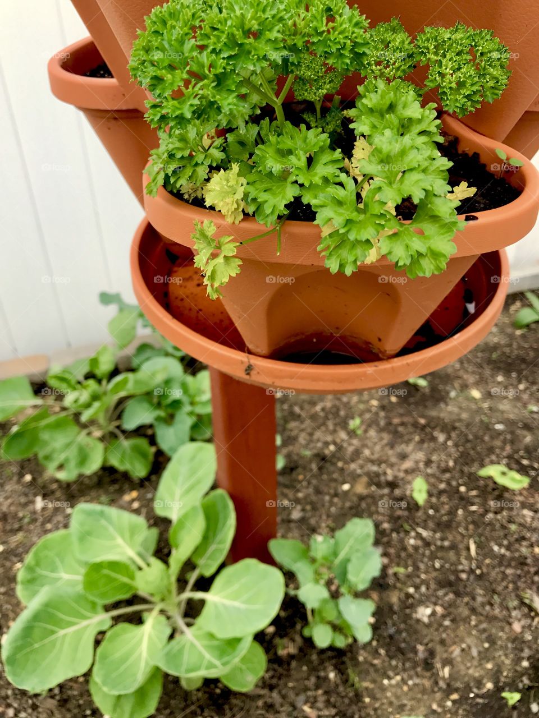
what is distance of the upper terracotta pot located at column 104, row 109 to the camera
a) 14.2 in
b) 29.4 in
b) 29.4 in
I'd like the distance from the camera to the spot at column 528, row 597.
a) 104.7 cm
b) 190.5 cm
a) 104.7 cm
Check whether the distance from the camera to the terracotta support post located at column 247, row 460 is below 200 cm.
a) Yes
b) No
a) Yes
